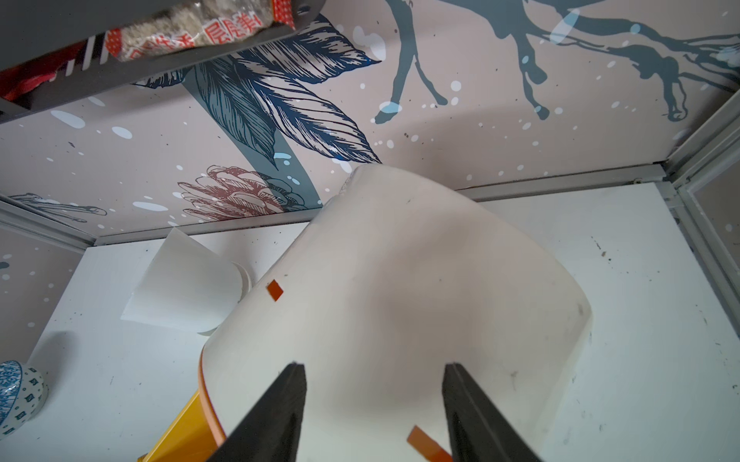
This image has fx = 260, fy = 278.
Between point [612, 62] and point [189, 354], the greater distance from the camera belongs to point [189, 354].
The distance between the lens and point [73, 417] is 43.2 centimetres.
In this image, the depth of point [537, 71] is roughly 31.5 centimetres.
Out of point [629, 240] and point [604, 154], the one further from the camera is point [604, 154].
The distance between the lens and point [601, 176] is 40.4 centimetres.
